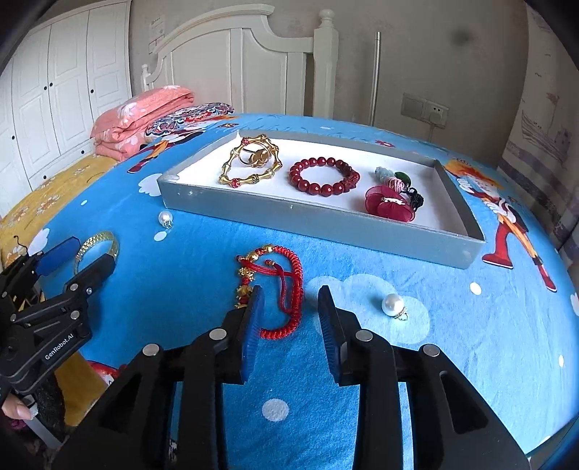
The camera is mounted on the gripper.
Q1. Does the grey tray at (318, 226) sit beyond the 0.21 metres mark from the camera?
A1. No

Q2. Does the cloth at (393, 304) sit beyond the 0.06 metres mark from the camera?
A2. Yes

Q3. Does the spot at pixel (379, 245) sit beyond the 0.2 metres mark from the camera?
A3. No

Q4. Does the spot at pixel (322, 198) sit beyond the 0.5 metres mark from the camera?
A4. No

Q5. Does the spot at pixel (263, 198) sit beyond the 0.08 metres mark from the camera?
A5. Yes

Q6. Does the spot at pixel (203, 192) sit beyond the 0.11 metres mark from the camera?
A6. Yes

